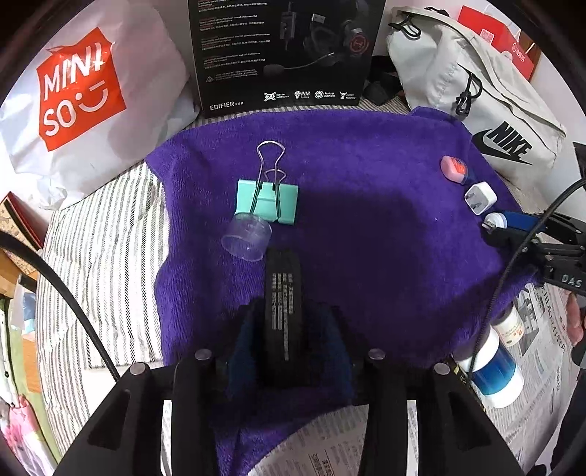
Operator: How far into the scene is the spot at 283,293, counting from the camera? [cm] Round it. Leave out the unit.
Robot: 12
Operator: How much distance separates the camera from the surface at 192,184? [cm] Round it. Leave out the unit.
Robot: 14
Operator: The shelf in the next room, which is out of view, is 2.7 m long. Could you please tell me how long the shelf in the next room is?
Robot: The shelf in the next room is 2.7 m long.
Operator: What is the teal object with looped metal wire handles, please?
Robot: A binder clip.
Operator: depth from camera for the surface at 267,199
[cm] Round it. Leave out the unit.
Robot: 15
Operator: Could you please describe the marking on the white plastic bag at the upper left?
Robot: It has a red-orange square with white lettering and a smile-like curve.
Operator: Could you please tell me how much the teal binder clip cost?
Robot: I can't tell what the binder clip cost from this photo.
